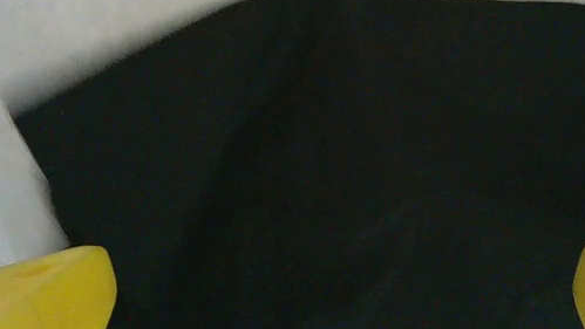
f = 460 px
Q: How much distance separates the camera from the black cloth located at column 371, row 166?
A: 27.5cm
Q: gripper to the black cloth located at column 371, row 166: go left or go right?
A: right
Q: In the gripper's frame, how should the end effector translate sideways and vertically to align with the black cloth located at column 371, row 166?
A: right: 1.8cm; down: 8.5cm
